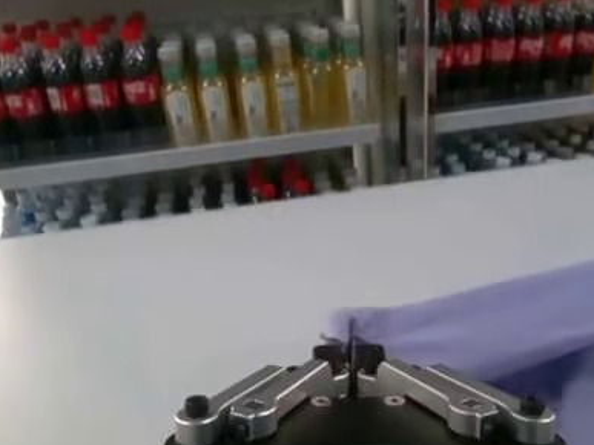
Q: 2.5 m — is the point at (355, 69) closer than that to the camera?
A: Yes.
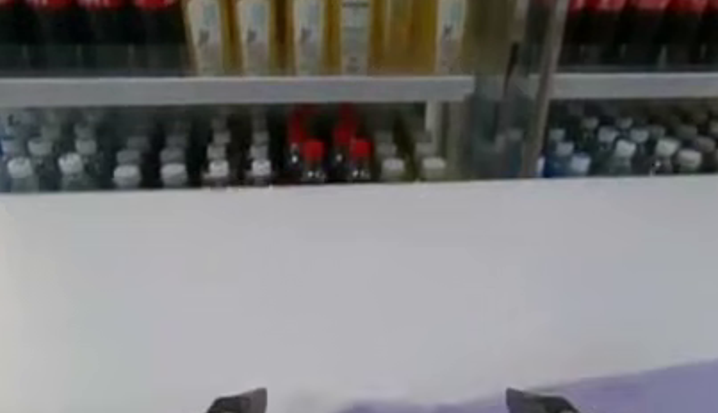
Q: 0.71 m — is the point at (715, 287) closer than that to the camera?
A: Yes.
